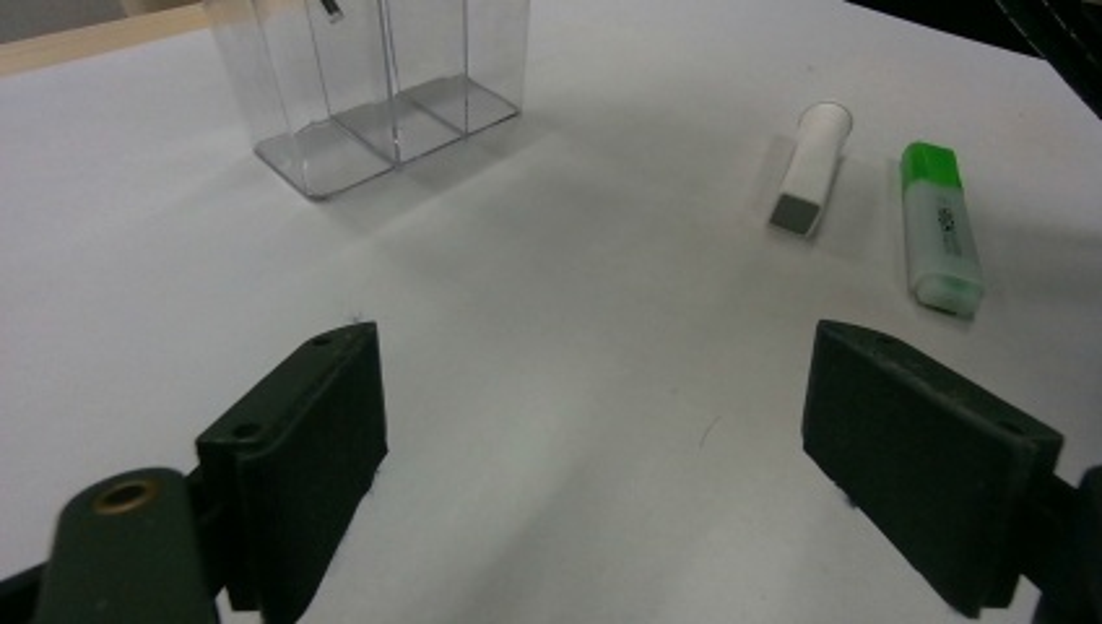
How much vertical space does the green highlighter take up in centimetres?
1.7 cm
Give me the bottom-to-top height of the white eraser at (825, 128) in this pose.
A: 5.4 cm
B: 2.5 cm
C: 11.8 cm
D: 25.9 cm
B: 2.5 cm
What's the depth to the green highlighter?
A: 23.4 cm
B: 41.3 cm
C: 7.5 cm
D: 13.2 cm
A: 23.4 cm
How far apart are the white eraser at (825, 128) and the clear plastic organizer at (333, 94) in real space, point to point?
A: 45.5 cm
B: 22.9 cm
B: 22.9 cm
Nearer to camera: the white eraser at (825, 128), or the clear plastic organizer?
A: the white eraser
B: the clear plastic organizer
B: the clear plastic organizer
